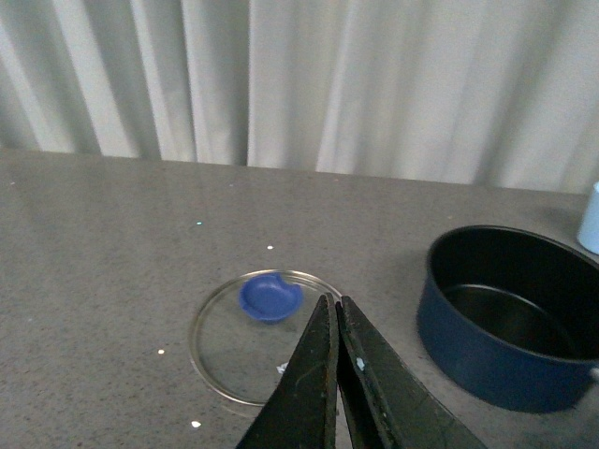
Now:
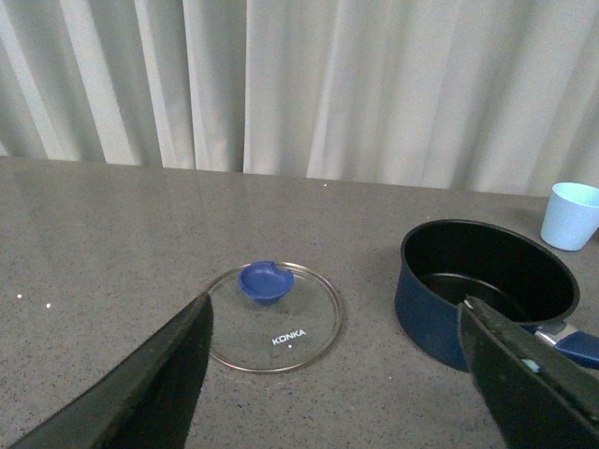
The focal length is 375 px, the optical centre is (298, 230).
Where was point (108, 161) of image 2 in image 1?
[103, 153]
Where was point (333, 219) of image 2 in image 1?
[346, 219]
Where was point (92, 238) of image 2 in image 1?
[82, 241]
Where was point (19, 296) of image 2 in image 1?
out of view
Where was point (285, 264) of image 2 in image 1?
[293, 272]
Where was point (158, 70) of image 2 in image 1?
[154, 54]
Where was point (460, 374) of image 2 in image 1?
[495, 410]
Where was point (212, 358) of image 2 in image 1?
[209, 388]
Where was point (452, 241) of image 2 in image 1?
[482, 250]
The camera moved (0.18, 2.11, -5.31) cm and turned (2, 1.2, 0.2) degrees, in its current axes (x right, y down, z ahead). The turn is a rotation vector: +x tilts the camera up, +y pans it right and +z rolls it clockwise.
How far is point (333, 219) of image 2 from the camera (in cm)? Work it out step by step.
Same point in image 1: (346, 219)
Lens distortion: small
With the camera's turn undone = (346, 219) rotated by (-2, -1.2, -0.2) degrees = (338, 232)
Parallax in y = 232 - 219 = 13 px
Pixels from centre = 232 - 230 = 2 px
Depth = (focal length * move down - pixels from centre * move ahead) / parallax = (375 * 2.11 - 2 * (-5.31)) / 13 = (791.25 - (-10.62)) / 13 = 801.87 / 13 = 61.7 cm
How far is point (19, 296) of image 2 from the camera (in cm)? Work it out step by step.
Same point in image 1: out of view, so can't triangulate
Estimated depth ~ 44.9 cm
